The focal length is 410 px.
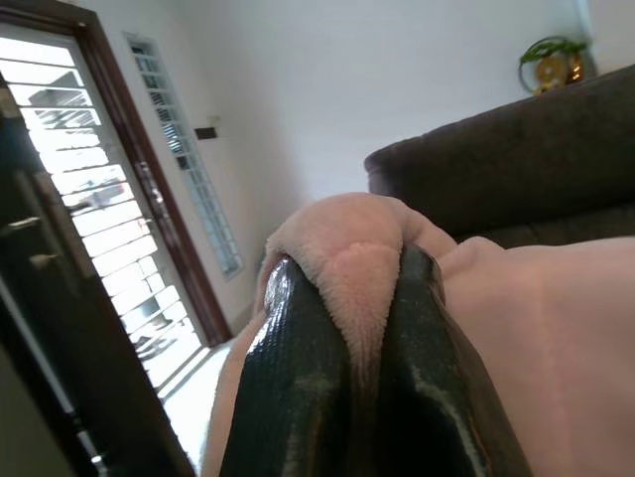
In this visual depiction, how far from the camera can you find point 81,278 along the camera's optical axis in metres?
0.836

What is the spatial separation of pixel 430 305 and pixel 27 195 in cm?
98.5

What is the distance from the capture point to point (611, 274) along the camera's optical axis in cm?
9.0

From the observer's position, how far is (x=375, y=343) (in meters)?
0.062

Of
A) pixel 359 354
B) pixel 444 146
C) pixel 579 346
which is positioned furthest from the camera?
pixel 444 146

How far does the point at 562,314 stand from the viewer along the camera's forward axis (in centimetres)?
8.8

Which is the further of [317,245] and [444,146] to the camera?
[444,146]

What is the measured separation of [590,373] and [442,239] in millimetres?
50

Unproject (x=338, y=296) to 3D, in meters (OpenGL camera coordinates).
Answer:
(0.003, -0.009, -0.064)

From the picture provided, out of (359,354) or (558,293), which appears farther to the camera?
(558,293)

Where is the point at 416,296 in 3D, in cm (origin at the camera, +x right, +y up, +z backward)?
(1.6, -1.0, -6.7)

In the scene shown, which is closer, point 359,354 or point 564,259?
point 359,354

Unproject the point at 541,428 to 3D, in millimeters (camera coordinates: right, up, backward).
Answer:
(41, -36, -75)

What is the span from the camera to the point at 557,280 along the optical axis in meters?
0.095

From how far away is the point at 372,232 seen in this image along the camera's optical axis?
3.07 inches

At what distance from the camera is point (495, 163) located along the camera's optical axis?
0.716 metres

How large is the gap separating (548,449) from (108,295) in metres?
0.950

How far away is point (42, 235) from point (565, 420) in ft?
3.296

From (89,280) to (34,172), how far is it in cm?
24.3

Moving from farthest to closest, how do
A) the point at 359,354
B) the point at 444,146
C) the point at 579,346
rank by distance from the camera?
the point at 444,146, the point at 579,346, the point at 359,354

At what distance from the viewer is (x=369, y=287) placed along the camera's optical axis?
65 mm

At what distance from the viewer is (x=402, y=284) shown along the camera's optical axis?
0.229 feet
